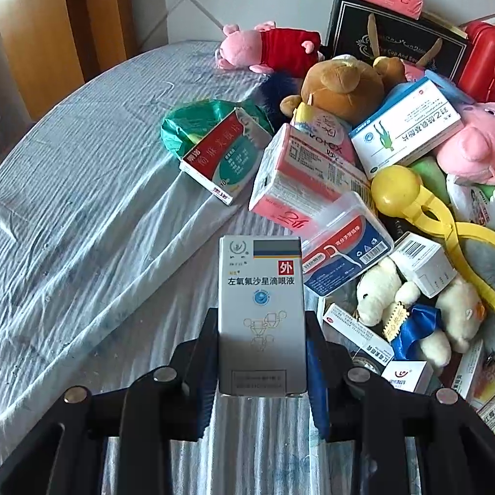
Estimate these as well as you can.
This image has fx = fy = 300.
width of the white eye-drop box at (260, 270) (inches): 1.2
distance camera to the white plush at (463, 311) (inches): 6.9
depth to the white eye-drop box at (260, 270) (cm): 10.7
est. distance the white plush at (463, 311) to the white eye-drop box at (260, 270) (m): 0.166
